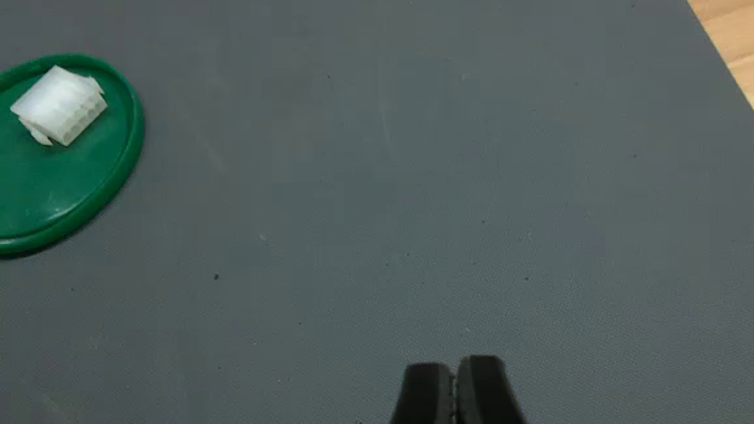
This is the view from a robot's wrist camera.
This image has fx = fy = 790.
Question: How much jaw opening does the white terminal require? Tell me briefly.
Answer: I'd estimate 30mm.

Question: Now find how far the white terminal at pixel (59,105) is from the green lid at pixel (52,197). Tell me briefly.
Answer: About 36mm apart.

